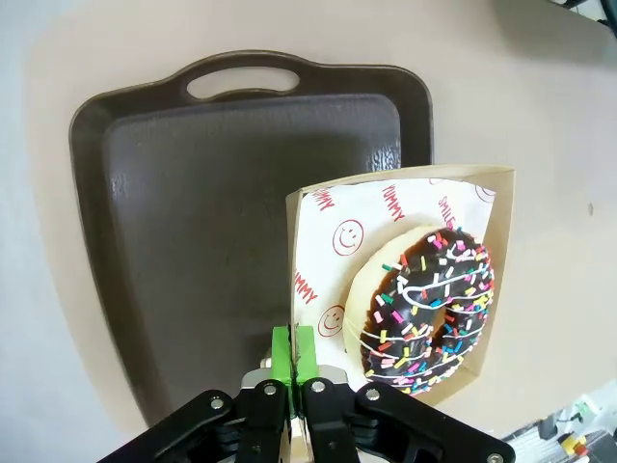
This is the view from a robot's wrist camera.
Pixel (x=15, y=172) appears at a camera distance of 9.6 inches.
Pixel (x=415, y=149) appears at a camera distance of 10.7 inches.
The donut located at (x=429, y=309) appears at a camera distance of 5.7 inches.
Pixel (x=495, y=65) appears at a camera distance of 10.8 inches.
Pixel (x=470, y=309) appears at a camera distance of 6.2 inches.
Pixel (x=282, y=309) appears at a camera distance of 12.0 inches.
